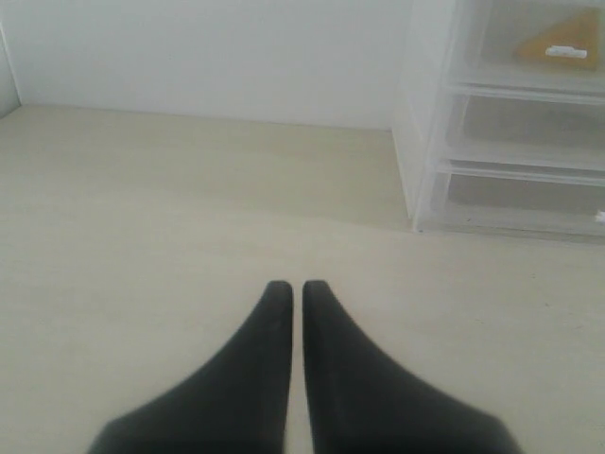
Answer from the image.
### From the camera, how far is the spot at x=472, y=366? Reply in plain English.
Approximately 33.3 cm.

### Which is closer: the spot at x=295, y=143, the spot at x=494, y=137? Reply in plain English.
The spot at x=494, y=137 is nearer.

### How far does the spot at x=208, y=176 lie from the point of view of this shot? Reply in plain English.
The depth is 53.2 cm.

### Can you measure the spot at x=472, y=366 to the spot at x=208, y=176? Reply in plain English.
My estimate is 33.6 cm.

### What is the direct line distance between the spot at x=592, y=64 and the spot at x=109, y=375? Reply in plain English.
43.5 cm or so.

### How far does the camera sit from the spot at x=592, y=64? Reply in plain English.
Estimated at 38.4 cm.

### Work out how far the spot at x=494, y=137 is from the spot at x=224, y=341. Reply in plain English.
Best guess: 30.0 cm.

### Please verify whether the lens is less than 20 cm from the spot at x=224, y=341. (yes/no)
no

